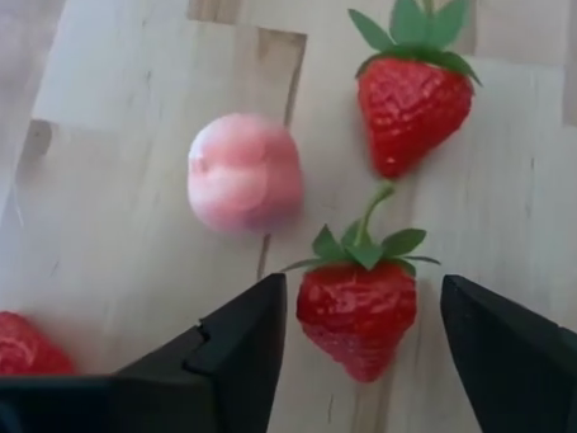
[request] Depth to pixel x=493, y=330, please.
[reply] 75 millimetres
[request] I need the actual distance from pixel x=535, y=174 to pixel x=469, y=271, not the on-screen one.
[reply] 38 millimetres
[request] How far would I have to move to get from pixel x=493, y=330 to pixel x=149, y=43 in a straight line?
[reply] 140 millimetres
[request] How far back from the lens is pixel x=149, y=43?
[reply] 148 millimetres
[request] Which one is deeper in the image, pixel x=42, y=36 or pixel x=469, y=271?
[reply] Pixel x=42, y=36
[request] From the camera's point of view, is pixel x=372, y=90 more than 60 millimetres away? True or false?
[reply] True
[request] What's the camera depth reading for pixel x=535, y=174?
[reply] 123 millimetres
[request] Looking at this photo, what's the depth of pixel x=463, y=262?
[reply] 122 millimetres
